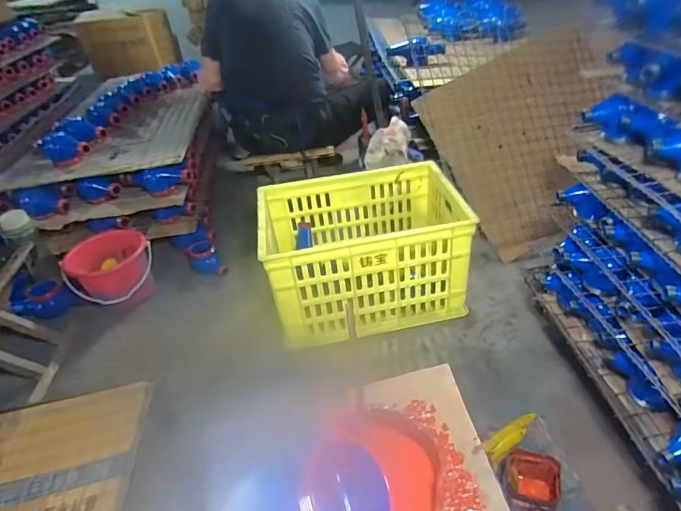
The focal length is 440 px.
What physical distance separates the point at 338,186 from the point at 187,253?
53.2cm

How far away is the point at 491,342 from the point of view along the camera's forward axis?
1.074 metres

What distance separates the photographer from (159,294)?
1.336 metres

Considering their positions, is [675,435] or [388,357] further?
[388,357]

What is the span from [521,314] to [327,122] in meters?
0.885

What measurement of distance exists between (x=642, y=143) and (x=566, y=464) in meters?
0.601

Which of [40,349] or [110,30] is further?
[110,30]

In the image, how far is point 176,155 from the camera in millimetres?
1394

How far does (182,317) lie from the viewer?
1.255m

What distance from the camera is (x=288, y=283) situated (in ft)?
3.329

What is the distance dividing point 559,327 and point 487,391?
0.208 meters

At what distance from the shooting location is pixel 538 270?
3.529 feet

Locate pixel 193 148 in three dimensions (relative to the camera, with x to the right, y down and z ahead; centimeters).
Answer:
(-49.2, -36.0, 152.8)

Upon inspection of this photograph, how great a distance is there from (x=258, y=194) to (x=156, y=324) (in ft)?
1.518

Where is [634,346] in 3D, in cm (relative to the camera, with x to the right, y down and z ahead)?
(52.9, 16.4, 76.2)

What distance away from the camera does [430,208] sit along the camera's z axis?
131.2 centimetres

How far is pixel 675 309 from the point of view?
0.697 metres

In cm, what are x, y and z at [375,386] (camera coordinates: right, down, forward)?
(5.5, 20.2, 67.8)

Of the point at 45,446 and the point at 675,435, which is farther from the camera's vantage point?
the point at 45,446

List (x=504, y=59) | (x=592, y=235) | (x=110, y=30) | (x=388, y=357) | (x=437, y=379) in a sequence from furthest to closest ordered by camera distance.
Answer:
(x=110, y=30), (x=504, y=59), (x=388, y=357), (x=592, y=235), (x=437, y=379)

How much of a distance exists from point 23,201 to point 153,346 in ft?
1.962

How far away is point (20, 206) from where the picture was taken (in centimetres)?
137.5

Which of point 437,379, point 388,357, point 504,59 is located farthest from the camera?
point 504,59
